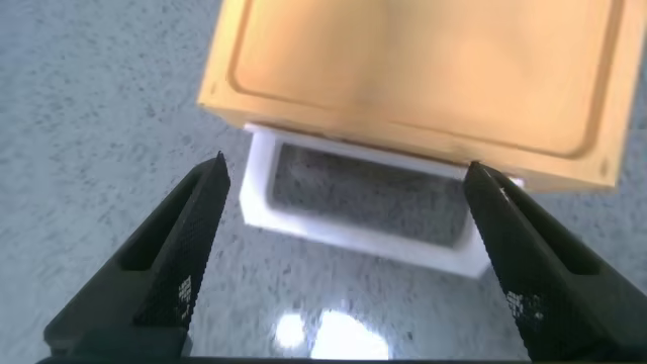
Which one is more in the foreground, the surface at [133, 46] or the handle at [349, 236]? Return JSON.
Answer:
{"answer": "handle at [349, 236]"}
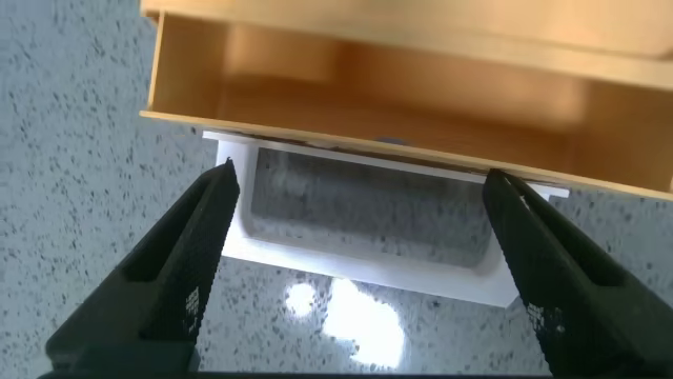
Which one is more in the foreground, the surface at [82, 361] or the surface at [516, 228]? Return JSON.
Answer:
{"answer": "surface at [82, 361]"}
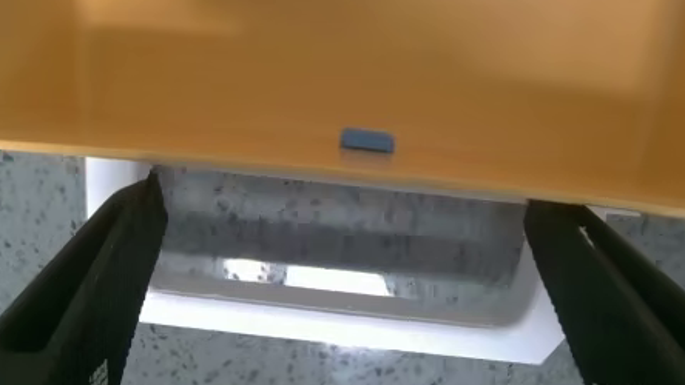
Which one is more in the foreground, the surface at [218, 10] or the surface at [37, 316]? Return JSON.
Answer:
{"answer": "surface at [37, 316]"}
